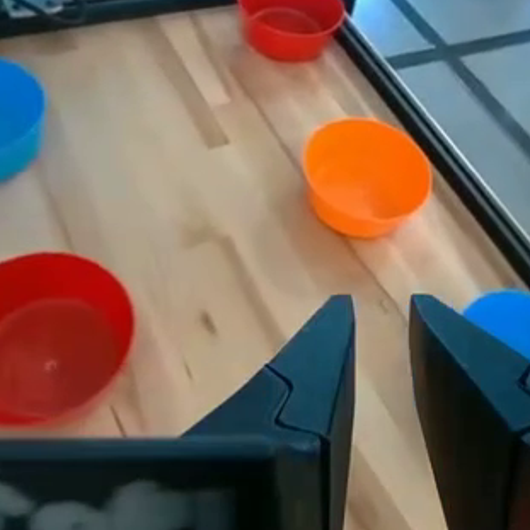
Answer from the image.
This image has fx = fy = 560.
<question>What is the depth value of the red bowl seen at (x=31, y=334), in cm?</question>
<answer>About 39.3 centimeters from the camera.</answer>
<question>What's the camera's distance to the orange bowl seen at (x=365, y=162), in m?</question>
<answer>0.545 meters, roughly.</answer>
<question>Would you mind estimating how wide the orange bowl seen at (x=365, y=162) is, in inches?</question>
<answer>About 4.5 inches across.</answer>
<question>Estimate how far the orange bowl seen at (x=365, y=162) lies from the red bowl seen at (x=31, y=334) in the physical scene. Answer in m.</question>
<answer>Close to 0.320 meters.</answer>
